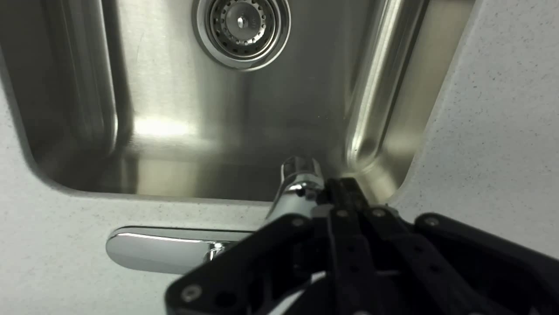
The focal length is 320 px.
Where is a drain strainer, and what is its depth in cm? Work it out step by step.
Pixel: (243, 25)
Endpoints: (199, 34), (288, 34)
Apparent size = 288 - 199 = 89 px
Physical size: about 11.7 cm
Depth = focal length * physical size / apparent size = 320 * 11.7 / 89 = 42.1 cm
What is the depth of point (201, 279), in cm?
9.1
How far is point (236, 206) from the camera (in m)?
0.35
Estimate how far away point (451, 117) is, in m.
0.31
